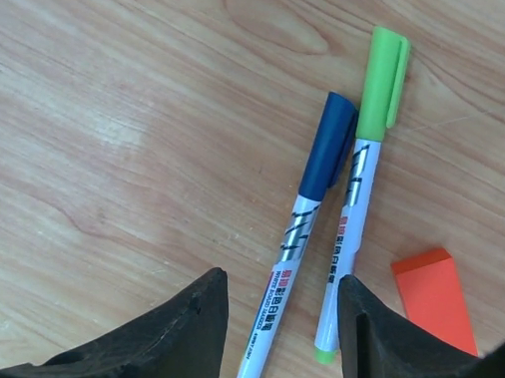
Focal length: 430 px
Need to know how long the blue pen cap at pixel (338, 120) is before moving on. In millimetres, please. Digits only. 40
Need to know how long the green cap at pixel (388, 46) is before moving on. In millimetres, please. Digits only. 39
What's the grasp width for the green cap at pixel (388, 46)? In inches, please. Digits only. 0.5
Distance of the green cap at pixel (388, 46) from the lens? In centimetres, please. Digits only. 15.7
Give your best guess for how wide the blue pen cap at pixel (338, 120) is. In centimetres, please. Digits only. 1.5
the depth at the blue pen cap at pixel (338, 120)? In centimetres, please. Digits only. 16.4
